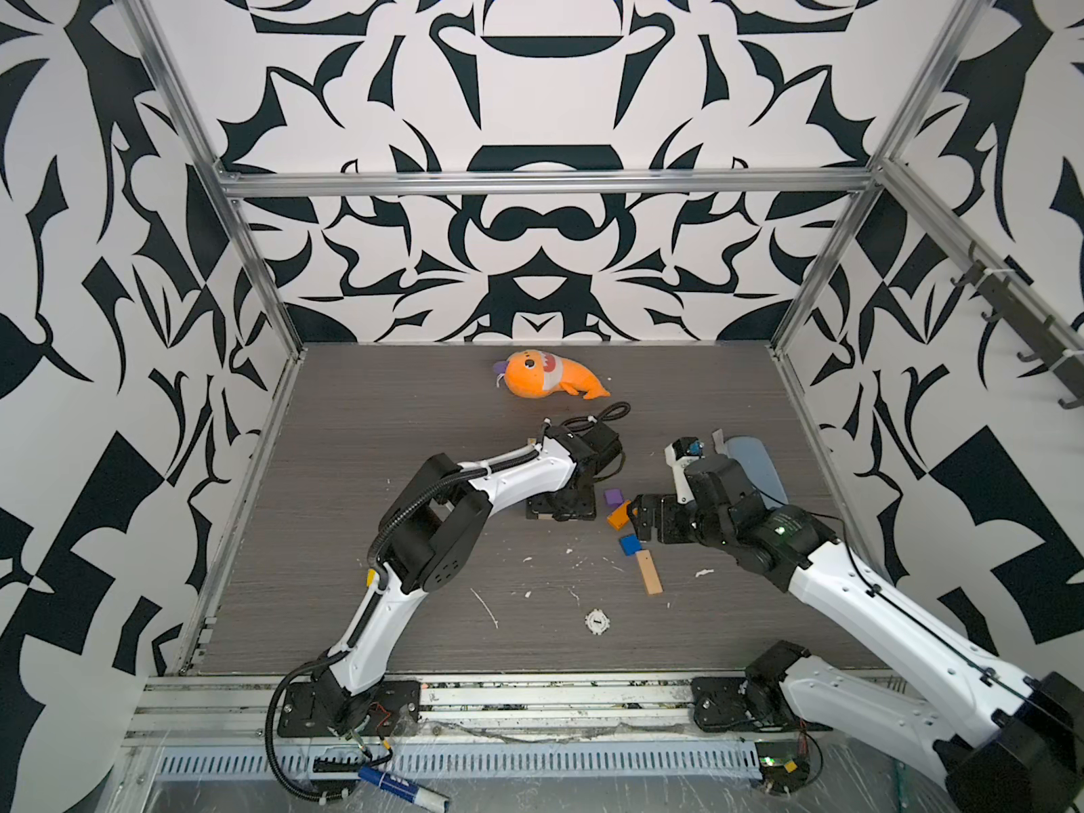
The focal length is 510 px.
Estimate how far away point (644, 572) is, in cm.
87.4
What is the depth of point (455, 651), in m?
0.807
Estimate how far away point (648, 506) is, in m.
0.723
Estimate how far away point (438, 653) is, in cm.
81.0
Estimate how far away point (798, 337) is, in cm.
122.3
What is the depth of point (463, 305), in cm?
120.4
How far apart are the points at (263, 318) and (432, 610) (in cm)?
75.2
